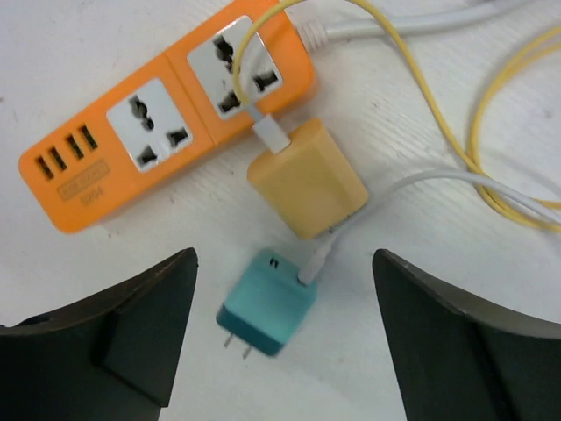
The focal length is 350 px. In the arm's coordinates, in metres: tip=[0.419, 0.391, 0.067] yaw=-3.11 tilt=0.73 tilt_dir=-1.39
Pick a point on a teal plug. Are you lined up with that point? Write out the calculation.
Teal plug: at (267, 304)
Spot straight below the gripper: (296, 233)
Gap right in the image ≈ -0.012 m
Gap up in the image ≈ -0.032 m
Image right, in the arm's axes = (cos(yaw), sin(yaw)) = (cos(-3.11), sin(-3.11)) = (-1.000, -0.032)
Image up, in the arm's axes = (-sin(yaw), cos(yaw)) = (0.032, -1.000)
Move = gap right * image right + gap up * image up = -0.012 * (-1.000, -0.032) + (-0.032) * (0.032, -1.000) = (0.011, 0.032) m
Goal = tip + move = (0.419, 0.391) + (0.011, 0.032) = (0.430, 0.423) m
Distance to move = sqrt(0.011^2 + 0.032^2) = 0.034 m
Lined up (within 0.02 m)? 0.034 >= 0.02, so no
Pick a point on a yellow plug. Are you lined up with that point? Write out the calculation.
Yellow plug: at (308, 181)
Spot straight below the gripper: (296, 233)
Gap right in the image ≈ 0.009 m
Gap up in the image ≈ 0.032 m
Image right, in the arm's axes = (cos(yaw), sin(yaw)) = (cos(-3.11), sin(-3.11)) = (-1.000, -0.032)
Image up, in the arm's axes = (-sin(yaw), cos(yaw)) = (0.032, -1.000)
Move = gap right * image right + gap up * image up = 0.009 * (-1.000, -0.032) + 0.032 * (0.032, -1.000) = (-0.008, -0.032) m
Goal = tip + move = (0.419, 0.391) + (-0.008, -0.032) = (0.411, 0.359) m
Distance to move = sqrt((-0.008)^2 + (-0.032)^2) = 0.033 m
Lined up (within 0.02 m)? 0.033 >= 0.02, so no
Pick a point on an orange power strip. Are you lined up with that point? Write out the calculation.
Orange power strip: at (176, 110)
Spot straight below the gripper: (296, 233)
Gap right in the image ≈ -0.052 m
Gap up in the image ≈ 0.066 m
Image right, in the arm's axes = (cos(yaw), sin(yaw)) = (cos(-3.11), sin(-3.11)) = (-1.000, -0.032)
Image up, in the arm's axes = (-sin(yaw), cos(yaw)) = (0.032, -1.000)
Move = gap right * image right + gap up * image up = -0.052 * (-1.000, -0.032) + 0.066 * (0.032, -1.000) = (0.054, -0.064) m
Goal = tip + move = (0.419, 0.391) + (0.054, -0.064) = (0.473, 0.327) m
Distance to move = sqrt(0.054^2 + (-0.064)^2) = 0.084 m
Lined up (within 0.02 m)? 0.084 >= 0.02, so no
